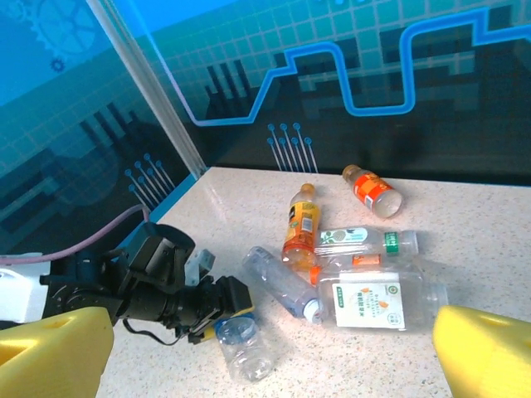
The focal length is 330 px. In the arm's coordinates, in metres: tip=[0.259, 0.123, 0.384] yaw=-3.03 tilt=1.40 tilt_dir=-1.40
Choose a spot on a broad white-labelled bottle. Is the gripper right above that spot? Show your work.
Broad white-labelled bottle: at (377, 298)
Going straight down, the gripper lands: below the image
Error right in the image ~ 0.044 m
Error up in the image ~ 0.209 m
Image right, in the arm's axes = (cos(yaw), sin(yaw)) = (cos(-3.03), sin(-3.03)) = (-0.994, -0.111)
Image up, in the arm's axes = (-sin(yaw), cos(yaw)) = (0.111, -0.994)
Move = error right * image right + error up * image up = 0.044 * (-0.994, -0.111) + 0.209 * (0.111, -0.994) = (-0.021, -0.213) m
New position = tip + move = (0.259, 0.123) + (-0.021, -0.213) = (0.238, -0.090) m
Distance to move = sqrt((-0.021)**2 + (-0.213)**2) = 0.214 m
Lined up (within 0.02 m)? 0.214 >= 0.02, so no
